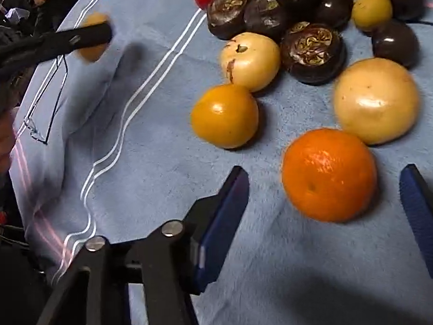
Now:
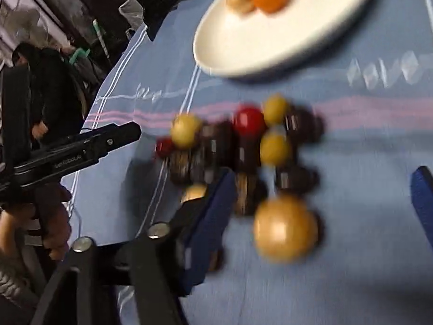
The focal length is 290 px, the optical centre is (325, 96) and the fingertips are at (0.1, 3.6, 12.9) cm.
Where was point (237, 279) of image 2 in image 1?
[284, 156]
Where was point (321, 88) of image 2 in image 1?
out of view
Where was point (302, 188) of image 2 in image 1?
[406, 54]
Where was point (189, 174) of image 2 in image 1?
[241, 20]
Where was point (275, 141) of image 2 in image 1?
out of view
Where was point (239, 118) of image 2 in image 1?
out of view
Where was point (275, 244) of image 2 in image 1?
[365, 112]
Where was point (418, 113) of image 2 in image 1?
out of view
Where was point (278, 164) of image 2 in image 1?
[378, 24]
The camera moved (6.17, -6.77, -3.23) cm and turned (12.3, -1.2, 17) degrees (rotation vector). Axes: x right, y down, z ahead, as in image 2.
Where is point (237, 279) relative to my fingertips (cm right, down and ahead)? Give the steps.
In image 1: (284, 156)
Lens distortion: too large to triangulate
Depth ≈ 18.2 cm
Right of the camera ≈ -6.8 cm
Down from the camera ≈ 14.0 cm
From the fingertips = (right, down, depth) − fingertips = (-6.8, 14.0, 18.2) − (0.1, 3.6, 12.9) = (-6.9, 10.4, 5.3) cm
Is that point where the fingertips would close? no
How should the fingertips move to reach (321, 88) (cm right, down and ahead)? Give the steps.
In image 1: out of view, so can't triangulate
Depth ≈ 25.8 cm
Right of the camera = (x − centre x) × depth / focal length = (321 − 325) × 25.8 / 290 = -0.4 cm
Down from the camera = (y − centre y) × depth / focal length = (88 − 96) × 25.8 / 290 = -0.7 cm
From the fingertips = (right, down, depth) − fingertips = (-0.4, -0.7, 25.8) − (0.1, 3.6, 12.9) = (-0.5, -4.3, 12.9) cm
Is that point where the fingertips would close? no
